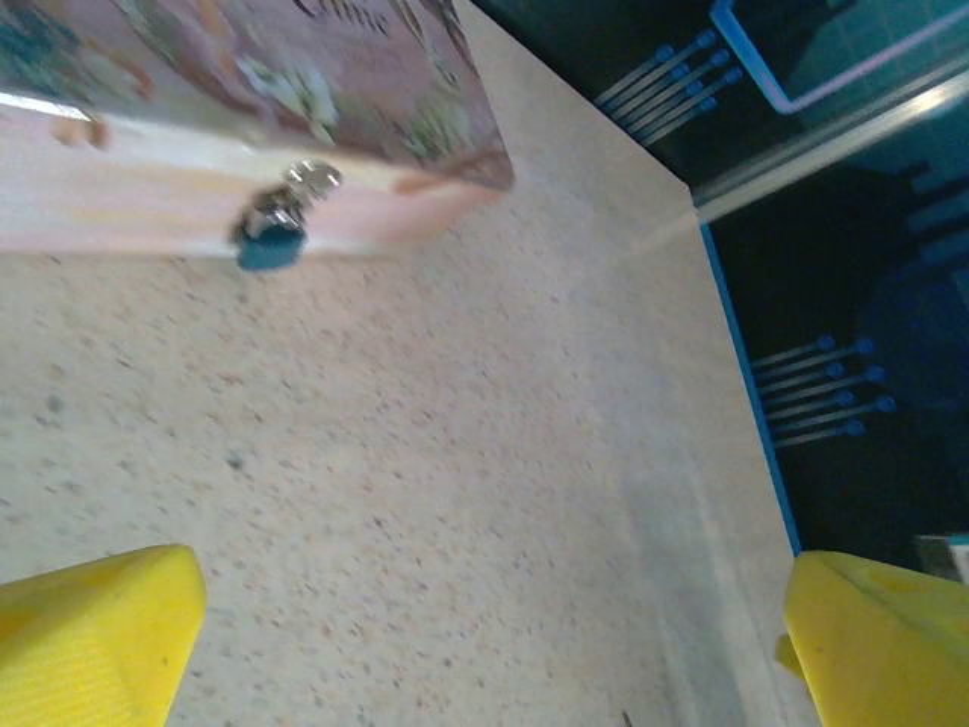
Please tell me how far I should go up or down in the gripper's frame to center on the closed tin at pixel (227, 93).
65mm up

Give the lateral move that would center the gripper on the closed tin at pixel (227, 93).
83mm left

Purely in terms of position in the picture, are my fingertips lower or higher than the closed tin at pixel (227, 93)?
Lower

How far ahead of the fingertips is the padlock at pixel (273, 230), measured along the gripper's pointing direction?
157mm

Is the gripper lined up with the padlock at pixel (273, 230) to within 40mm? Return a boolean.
False

